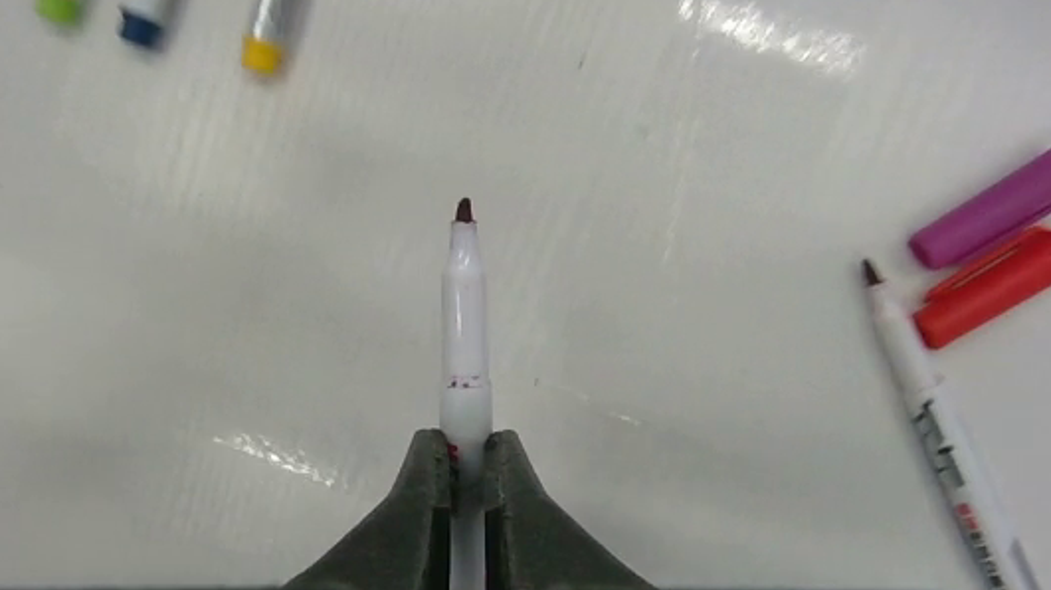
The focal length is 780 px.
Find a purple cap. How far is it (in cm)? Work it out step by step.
Position in the image: (1042, 187)
Edges: (989, 187), (1017, 232)
Apparent size = sqrt((1017 - 989)**2 + (232 - 187)**2) = 53 px
Actual size ~ 1.3 cm
Distance = focal length * actual size / apparent size = 780 * 1.3 / 53 = 19.1 cm
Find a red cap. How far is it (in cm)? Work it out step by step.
Position in the image: (1042, 256)
Edges: (984, 256), (1012, 306)
Apparent size = sqrt((1012 - 984)**2 + (306 - 256)**2) = 57 px
Actual size ~ 1.4 cm
Distance = focal length * actual size / apparent size = 780 * 1.4 / 57 = 19.2 cm
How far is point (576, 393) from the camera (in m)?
0.209
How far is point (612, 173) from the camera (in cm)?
20.0
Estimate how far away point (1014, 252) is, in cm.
18.9
